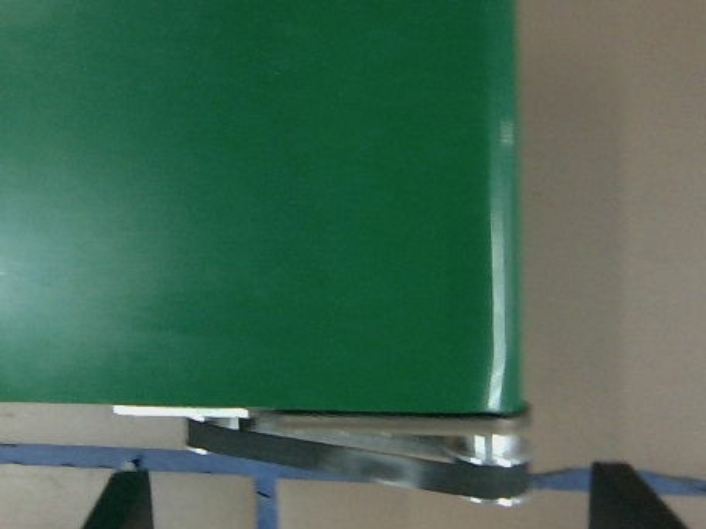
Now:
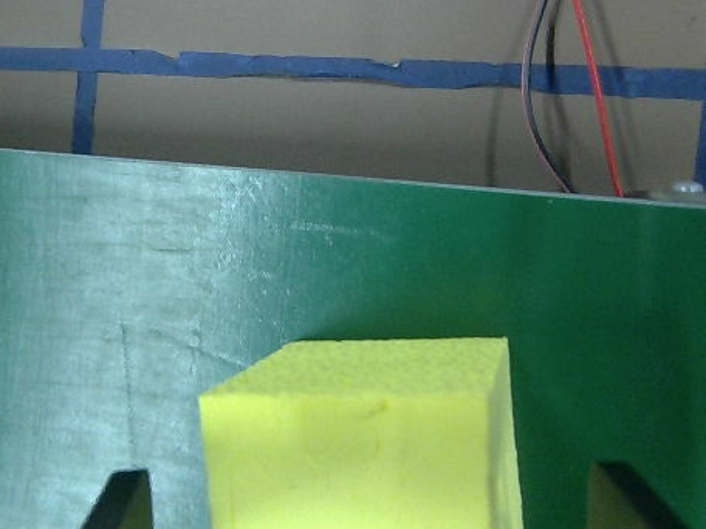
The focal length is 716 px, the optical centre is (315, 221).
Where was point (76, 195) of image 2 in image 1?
out of view
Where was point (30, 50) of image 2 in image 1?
out of view
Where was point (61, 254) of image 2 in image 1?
out of view
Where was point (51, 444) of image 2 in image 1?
out of view
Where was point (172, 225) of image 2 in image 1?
out of view
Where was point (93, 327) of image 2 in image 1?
out of view
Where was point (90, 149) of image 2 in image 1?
out of view
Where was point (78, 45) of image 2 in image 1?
out of view
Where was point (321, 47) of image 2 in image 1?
out of view
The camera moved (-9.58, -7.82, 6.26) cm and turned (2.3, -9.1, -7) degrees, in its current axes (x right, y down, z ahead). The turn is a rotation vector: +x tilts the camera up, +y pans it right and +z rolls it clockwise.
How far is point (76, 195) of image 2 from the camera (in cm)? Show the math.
In image 1: out of view, so can't triangulate
Depth by eye ≈ 20.8 cm
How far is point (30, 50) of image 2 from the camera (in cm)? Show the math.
In image 1: out of view, so can't triangulate
Depth by eye ≈ 29.0 cm
